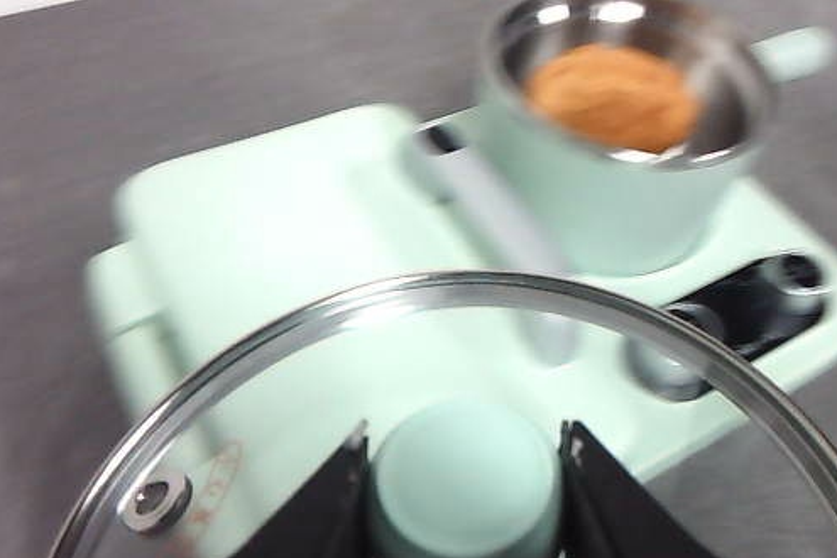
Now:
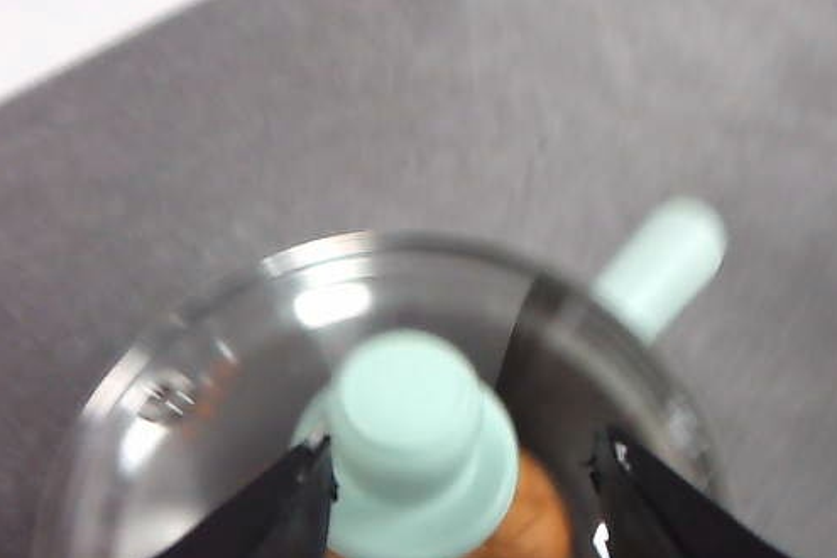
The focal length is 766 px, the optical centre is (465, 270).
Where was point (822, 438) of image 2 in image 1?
out of view
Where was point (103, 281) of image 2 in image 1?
[449, 38]
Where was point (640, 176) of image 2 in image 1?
[802, 79]
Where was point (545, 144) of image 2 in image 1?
hidden
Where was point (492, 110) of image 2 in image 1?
hidden
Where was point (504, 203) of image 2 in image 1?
hidden
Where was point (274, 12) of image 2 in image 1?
out of view
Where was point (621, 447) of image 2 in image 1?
on the gripper
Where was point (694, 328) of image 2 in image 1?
[804, 164]
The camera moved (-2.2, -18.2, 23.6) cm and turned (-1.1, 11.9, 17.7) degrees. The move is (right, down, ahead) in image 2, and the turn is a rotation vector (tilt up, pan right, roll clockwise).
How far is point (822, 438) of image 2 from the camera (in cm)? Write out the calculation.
Match in image 1: out of view, so can't triangulate
Depth ≈ 36.5 cm
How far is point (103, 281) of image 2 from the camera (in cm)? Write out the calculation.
Match in image 1: (449, 38)
Lens distortion: small
Corrected for the turn = (449, 38) rotated by (1.1, -11.9, -17.7) degrees = (213, 55)
Parallax in y = 55 − 281 = -226 px
Pixels from centre = 55 − 270 = -215 px
Depth = (focal length × move down − pixels from centre × move ahead) ÷ parallax = (766 × (-18.2) − (-215) × 23.6) ÷ (-226) = (-13941.2 − (-5074)) ÷ (-226) = -8867.2 ÷ (-226) = 39.2 cm
